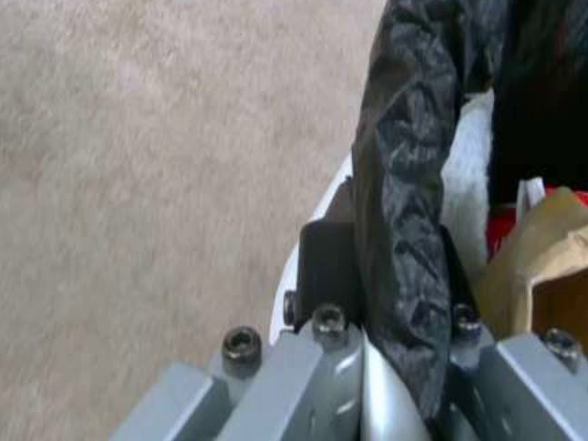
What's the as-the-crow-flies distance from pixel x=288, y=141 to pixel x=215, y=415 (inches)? about 21 inches
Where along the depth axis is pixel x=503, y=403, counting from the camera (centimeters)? about 8 centimeters
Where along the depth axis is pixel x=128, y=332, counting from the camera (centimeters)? about 44 centimeters
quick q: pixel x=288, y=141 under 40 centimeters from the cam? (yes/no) no
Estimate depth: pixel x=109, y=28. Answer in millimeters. about 568 millimeters
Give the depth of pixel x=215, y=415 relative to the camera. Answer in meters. about 0.08 meters
